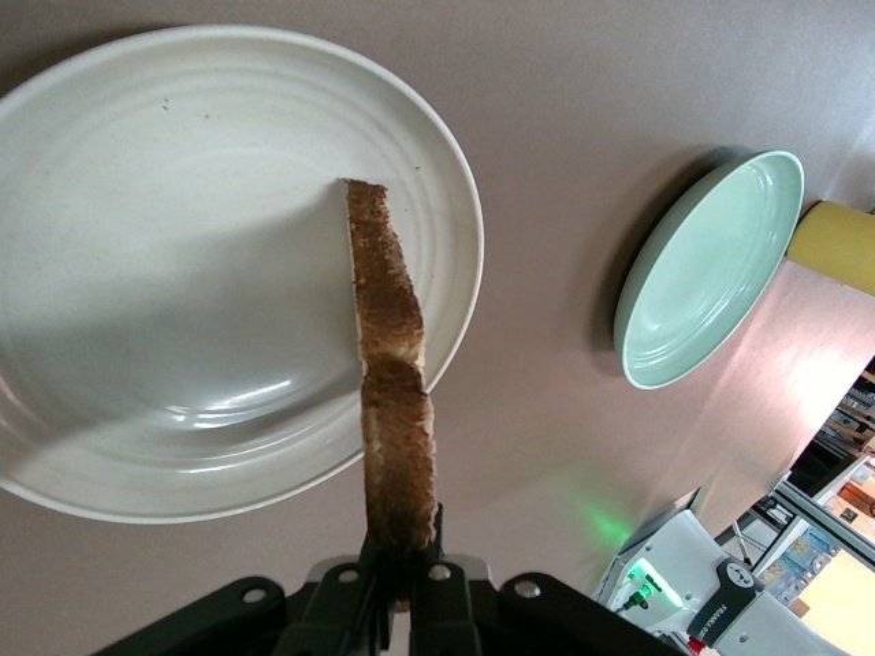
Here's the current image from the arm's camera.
the slice real width:
0.6 in
direct distance the plate @ (164, 301)–the slice @ (390, 398):
4.5 in
more distant of the slice / the plate:
The plate
